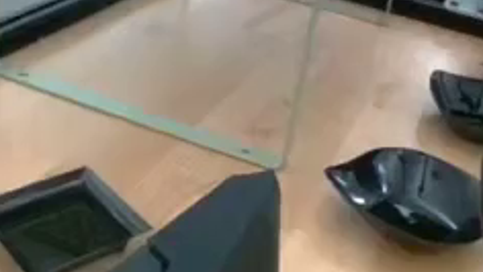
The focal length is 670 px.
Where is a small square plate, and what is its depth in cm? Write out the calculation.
Location: (64, 221)
Opposite edges: (5, 245), (116, 196)
Size in pixels = √((116 - 5)² + (245 - 196)²) = 121 px
Actual size ≈ 5.7 cm
Depth = focal length · actual size / size in pixels = 670 · 5.7 / 121 = 31.6 cm
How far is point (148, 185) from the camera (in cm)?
38.1
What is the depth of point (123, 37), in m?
0.543
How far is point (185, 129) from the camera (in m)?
0.437
